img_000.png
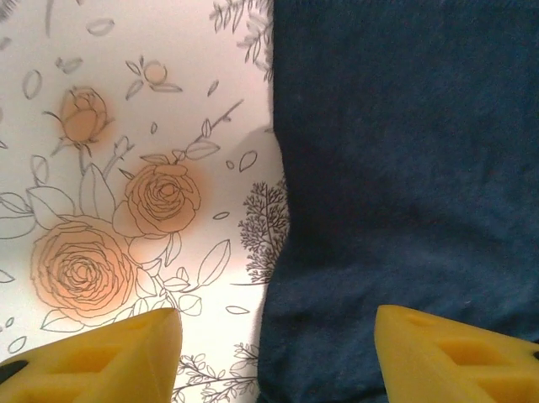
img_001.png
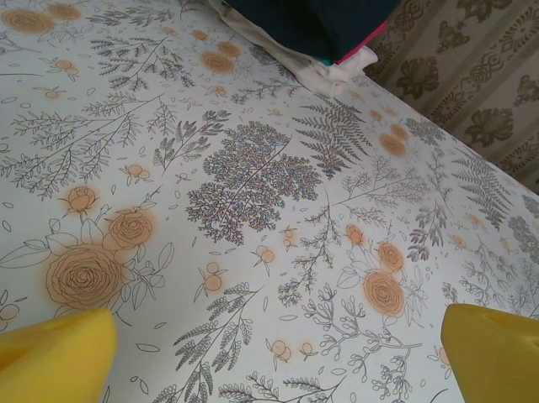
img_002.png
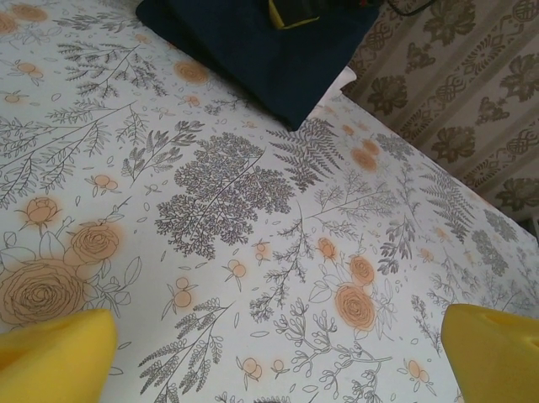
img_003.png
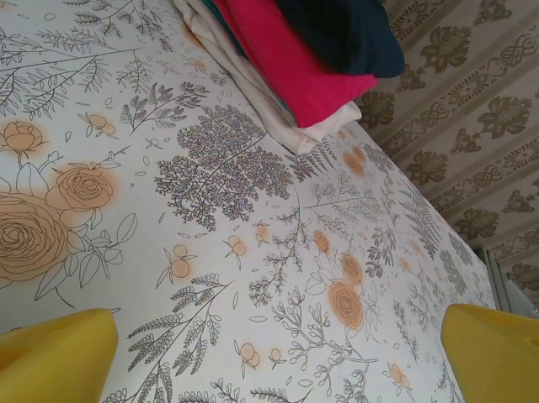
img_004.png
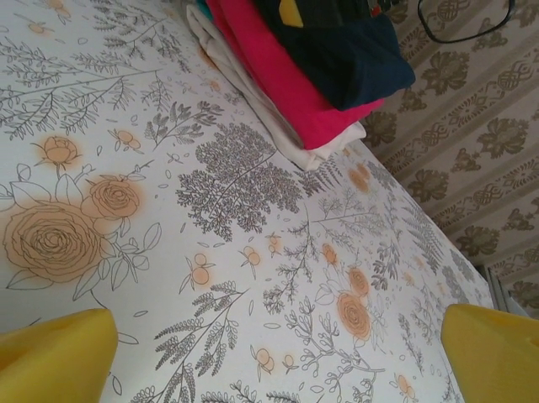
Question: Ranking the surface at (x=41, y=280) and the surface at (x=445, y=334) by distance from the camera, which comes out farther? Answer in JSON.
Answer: {"answer": "surface at (x=41, y=280)"}

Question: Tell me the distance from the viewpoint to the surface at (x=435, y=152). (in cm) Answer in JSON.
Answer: {"answer_cm": 57.4}

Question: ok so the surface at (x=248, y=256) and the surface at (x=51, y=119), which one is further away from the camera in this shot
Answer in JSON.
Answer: {"answer": "surface at (x=248, y=256)"}

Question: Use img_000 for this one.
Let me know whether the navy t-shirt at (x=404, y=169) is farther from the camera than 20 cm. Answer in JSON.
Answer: {"answer": false}

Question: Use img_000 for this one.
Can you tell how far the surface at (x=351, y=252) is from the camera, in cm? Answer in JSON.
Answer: {"answer_cm": 12.3}

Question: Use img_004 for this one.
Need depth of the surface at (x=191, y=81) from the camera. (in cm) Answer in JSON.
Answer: {"answer_cm": 31.2}

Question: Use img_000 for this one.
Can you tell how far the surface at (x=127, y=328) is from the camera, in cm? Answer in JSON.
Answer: {"answer_cm": 7.7}

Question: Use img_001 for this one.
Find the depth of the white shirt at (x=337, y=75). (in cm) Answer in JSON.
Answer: {"answer_cm": 41.6}

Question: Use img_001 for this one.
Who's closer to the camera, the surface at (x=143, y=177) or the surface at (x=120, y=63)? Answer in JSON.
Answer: {"answer": "surface at (x=143, y=177)"}

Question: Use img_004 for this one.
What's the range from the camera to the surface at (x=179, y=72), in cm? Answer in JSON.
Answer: {"answer_cm": 30.8}

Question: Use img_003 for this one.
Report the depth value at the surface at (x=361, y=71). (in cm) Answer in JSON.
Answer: {"answer_cm": 30.1}

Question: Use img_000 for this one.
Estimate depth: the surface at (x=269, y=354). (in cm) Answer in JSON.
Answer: {"answer_cm": 12.8}

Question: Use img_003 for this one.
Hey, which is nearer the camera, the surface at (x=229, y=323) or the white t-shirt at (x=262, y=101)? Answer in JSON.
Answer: {"answer": "surface at (x=229, y=323)"}

